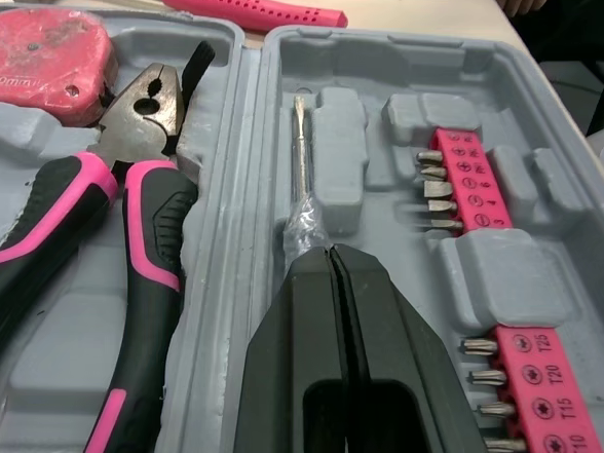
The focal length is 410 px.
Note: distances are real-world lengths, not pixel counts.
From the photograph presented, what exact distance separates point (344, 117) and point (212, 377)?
3.75 inches

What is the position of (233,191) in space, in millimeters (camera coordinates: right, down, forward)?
(-20, -10, 119)

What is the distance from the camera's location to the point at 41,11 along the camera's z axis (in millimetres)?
162

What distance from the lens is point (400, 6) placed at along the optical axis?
235 millimetres

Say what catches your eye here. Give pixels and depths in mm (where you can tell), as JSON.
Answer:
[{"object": "clear-handled screwdriver", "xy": [300, 173]}, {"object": "pink bit rack", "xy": [474, 184], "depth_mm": 130}]

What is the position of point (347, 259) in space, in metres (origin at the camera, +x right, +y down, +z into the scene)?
(0.010, 0.007, 0.089)

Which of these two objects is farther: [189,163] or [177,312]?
[189,163]

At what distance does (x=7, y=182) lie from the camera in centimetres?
12.1

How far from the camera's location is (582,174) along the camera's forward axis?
13.0 cm

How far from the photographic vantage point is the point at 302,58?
6.88 inches

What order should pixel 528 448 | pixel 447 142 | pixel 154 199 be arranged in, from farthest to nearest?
1. pixel 447 142
2. pixel 154 199
3. pixel 528 448

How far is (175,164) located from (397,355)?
4.02 inches

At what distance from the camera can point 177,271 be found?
0.355 feet

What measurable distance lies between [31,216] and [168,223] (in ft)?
0.119

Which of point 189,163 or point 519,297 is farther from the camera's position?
point 189,163

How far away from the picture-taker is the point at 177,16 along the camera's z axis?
6.83 inches

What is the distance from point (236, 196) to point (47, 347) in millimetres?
60

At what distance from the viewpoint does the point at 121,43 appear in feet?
0.559
